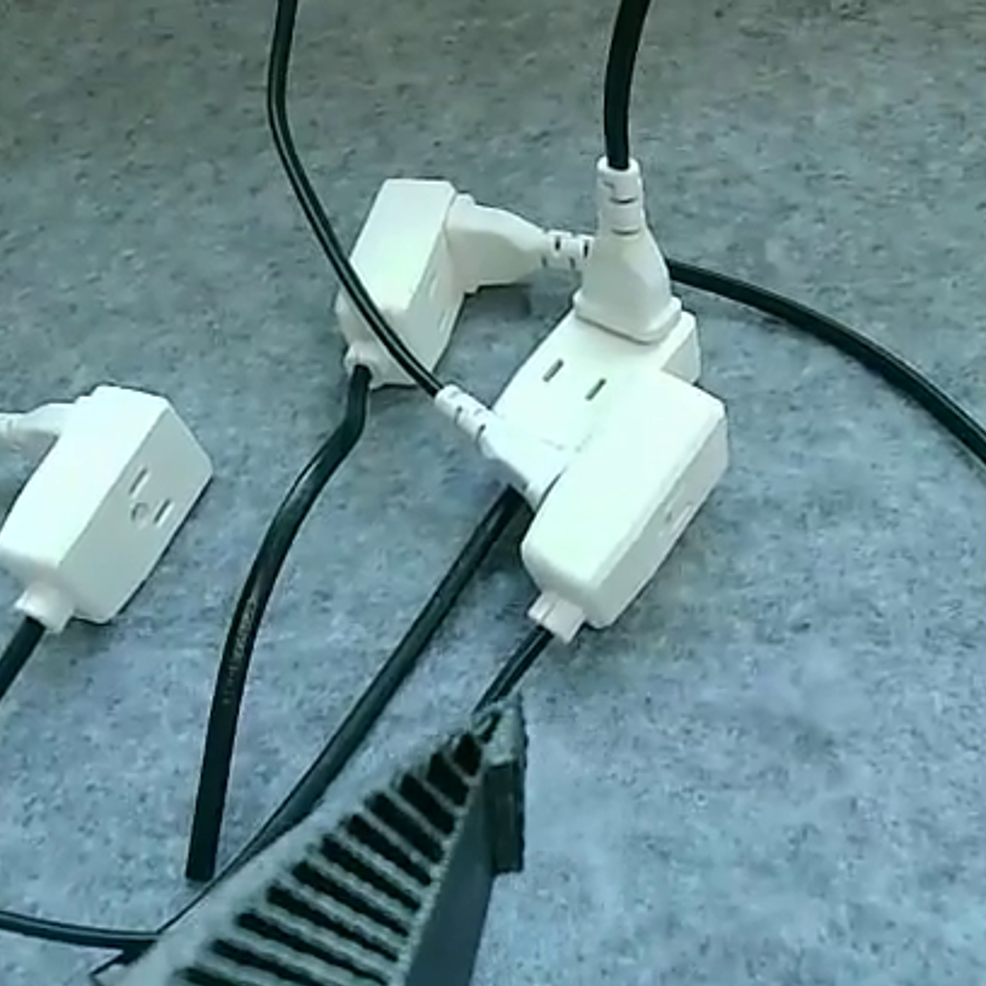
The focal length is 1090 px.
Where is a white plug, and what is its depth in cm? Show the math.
Pixel: (100, 508)
Edges: (29, 615), (165, 400)
Apparent size = √((165 - 29)² + (615 - 400)²) = 254 px
Physical size ≈ 5.5 cm
Distance from the camera = focal length × physical size / apparent size = 1090 × 5.5 / 254 = 23.6 cm
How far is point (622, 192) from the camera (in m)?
0.221
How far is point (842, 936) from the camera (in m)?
0.186
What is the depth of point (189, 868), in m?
0.208
